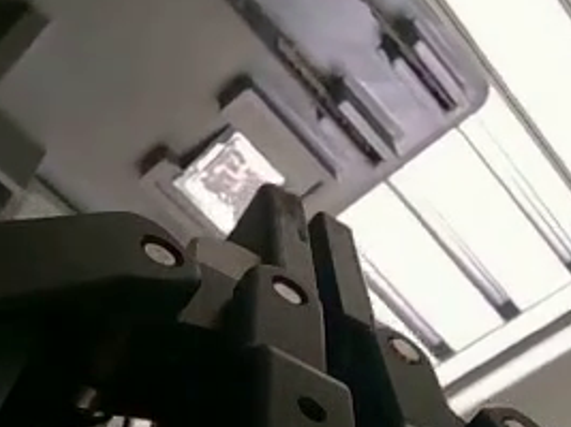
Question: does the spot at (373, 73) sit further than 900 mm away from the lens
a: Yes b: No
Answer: b

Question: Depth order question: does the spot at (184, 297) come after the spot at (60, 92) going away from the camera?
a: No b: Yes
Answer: a

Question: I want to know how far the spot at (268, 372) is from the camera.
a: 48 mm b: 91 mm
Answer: b

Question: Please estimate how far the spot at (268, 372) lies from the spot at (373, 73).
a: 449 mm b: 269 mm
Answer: b

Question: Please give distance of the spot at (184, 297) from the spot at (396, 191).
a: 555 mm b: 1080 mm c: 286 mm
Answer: c

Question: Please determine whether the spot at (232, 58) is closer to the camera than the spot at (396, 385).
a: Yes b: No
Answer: b

